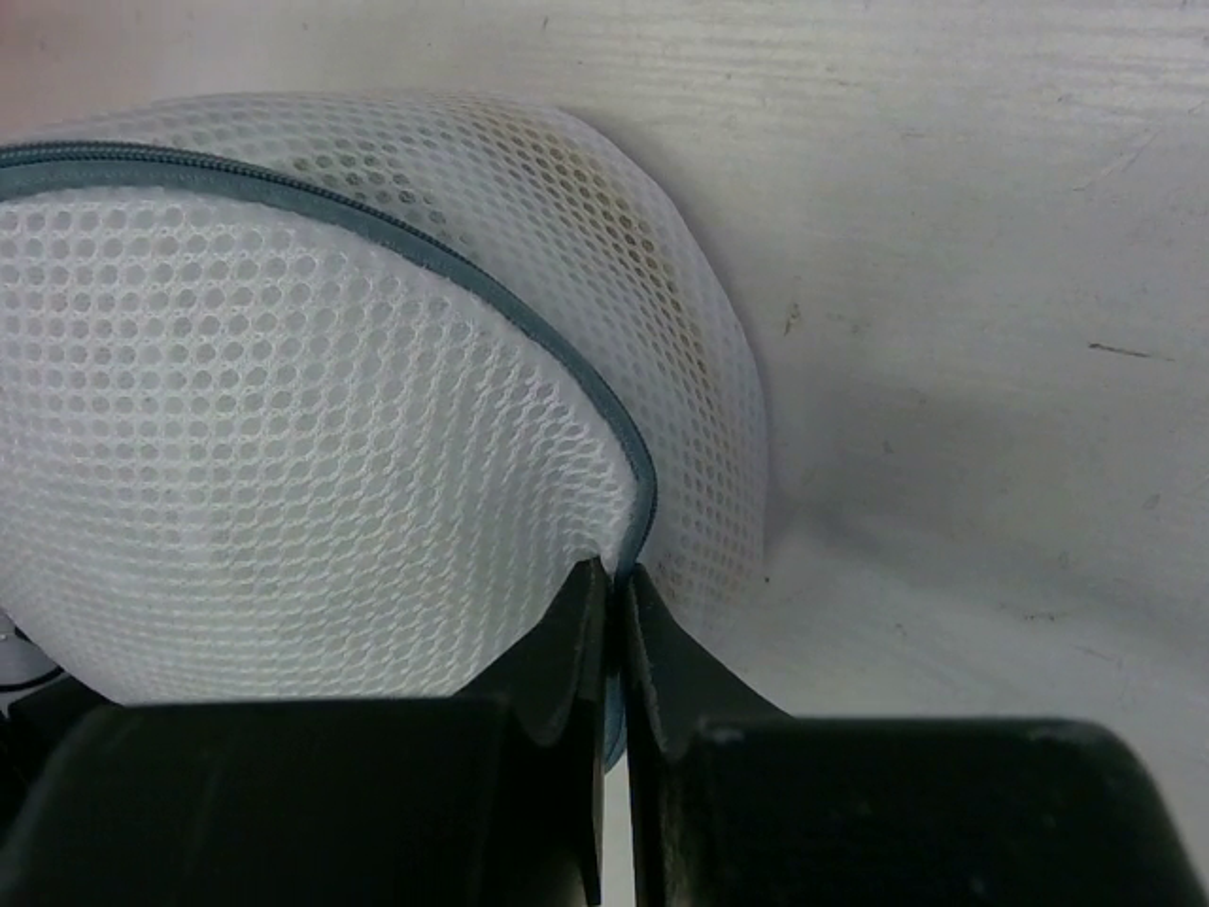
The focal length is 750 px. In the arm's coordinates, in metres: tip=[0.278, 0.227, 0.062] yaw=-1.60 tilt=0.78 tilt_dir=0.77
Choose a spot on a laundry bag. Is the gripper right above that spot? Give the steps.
Laundry bag: pixel (284, 416)
Where the gripper would land: (734, 475)
Error right in the image ≈ -0.035 m
Error up in the image ≈ 0.034 m
Image right, in the arm's axes = (cos(yaw), sin(yaw)) = (cos(-1.60), sin(-1.60)) = (-0.029, -1.000)
Image up, in the arm's axes = (-sin(yaw), cos(yaw)) = (1.000, -0.029)
Move = error right · image right + error up · image up = -0.035 · (-0.029, -1.000) + 0.034 · (1.000, -0.029) = (0.035, 0.034) m
Target = tip + move = (0.278, 0.227) + (0.035, 0.034) = (0.313, 0.261) m
Length of the move = √(0.035² + 0.034²) = 0.049 m
Lined up (within 0.02 m)? 0.049 ≥ 0.02, so no
